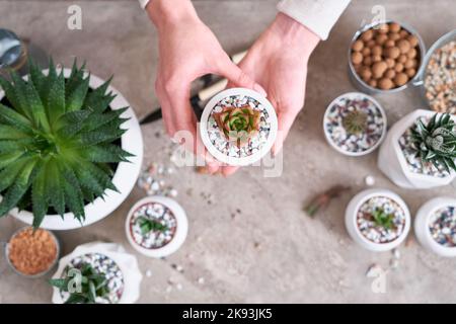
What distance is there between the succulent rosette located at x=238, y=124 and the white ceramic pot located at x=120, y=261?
29.6 cm
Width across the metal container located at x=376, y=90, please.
10.9 cm
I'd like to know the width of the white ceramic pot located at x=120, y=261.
10.9 cm
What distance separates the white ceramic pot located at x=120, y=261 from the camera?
93.2 cm
